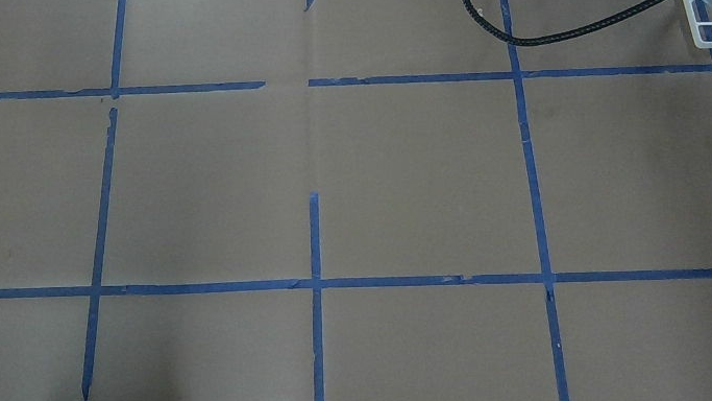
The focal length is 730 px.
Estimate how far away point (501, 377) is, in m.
0.739
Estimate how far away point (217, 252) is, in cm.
80.5
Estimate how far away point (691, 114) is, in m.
0.839
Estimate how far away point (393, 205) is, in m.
0.818
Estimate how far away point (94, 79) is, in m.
0.902
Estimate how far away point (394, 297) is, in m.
0.775
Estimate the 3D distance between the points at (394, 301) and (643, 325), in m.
0.254
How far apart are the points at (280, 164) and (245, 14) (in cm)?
21.0
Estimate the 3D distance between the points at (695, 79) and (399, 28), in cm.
35.4
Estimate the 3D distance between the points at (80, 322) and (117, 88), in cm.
27.8
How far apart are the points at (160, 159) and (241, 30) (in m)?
0.190
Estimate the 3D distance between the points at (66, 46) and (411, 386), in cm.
57.5
